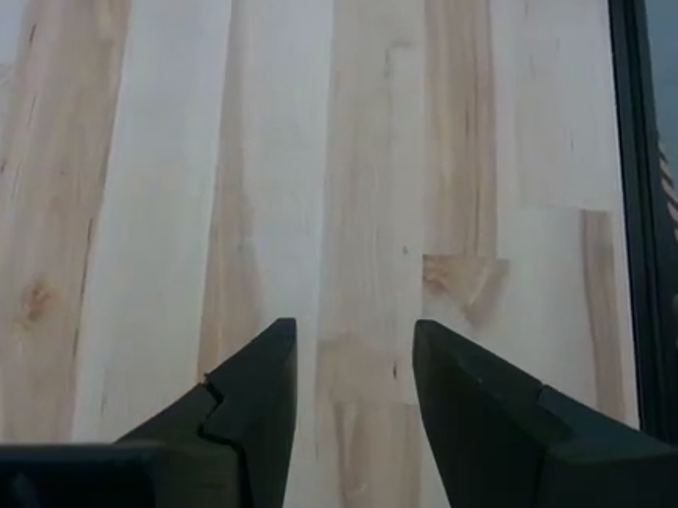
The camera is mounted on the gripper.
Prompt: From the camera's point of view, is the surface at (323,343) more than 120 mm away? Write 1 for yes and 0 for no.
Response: 1

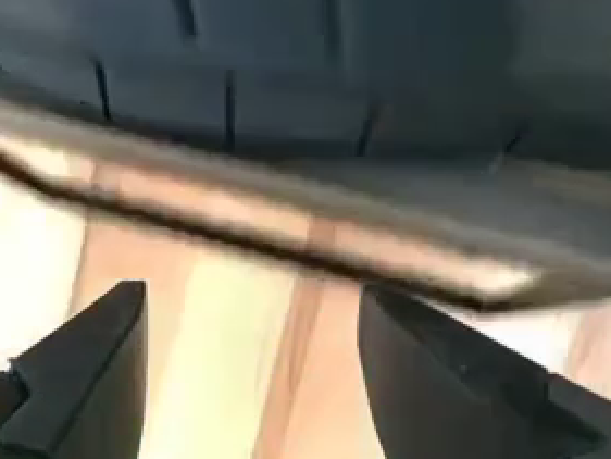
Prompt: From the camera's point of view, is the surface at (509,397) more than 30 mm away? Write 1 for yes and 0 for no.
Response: 1

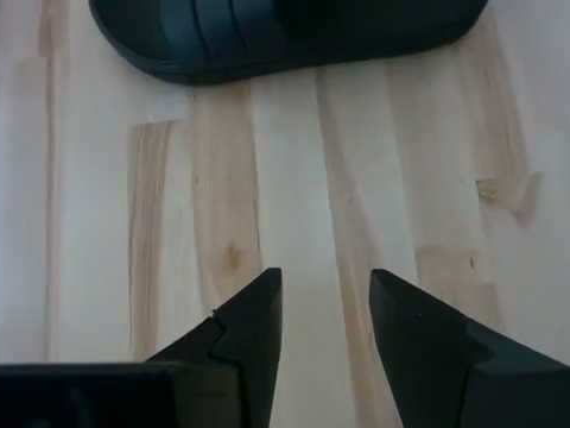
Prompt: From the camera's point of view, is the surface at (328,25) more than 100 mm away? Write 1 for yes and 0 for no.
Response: 1

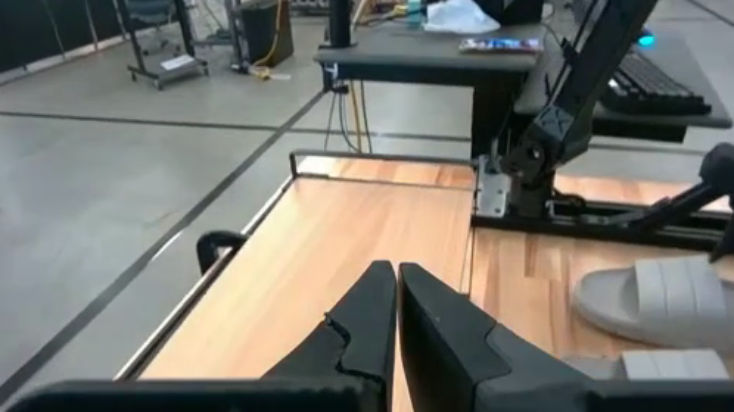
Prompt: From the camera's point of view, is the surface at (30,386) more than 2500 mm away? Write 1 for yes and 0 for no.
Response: 0

